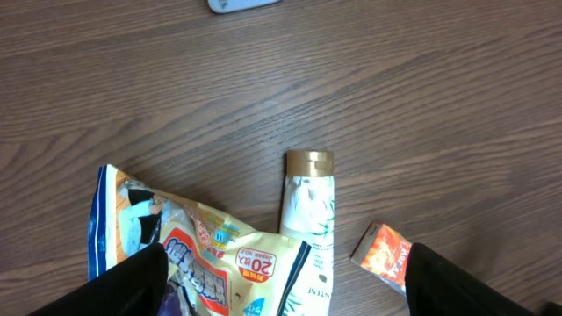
The hand is nearer to either the tube at <307, 215> or the small orange packet, and that one is the tube.
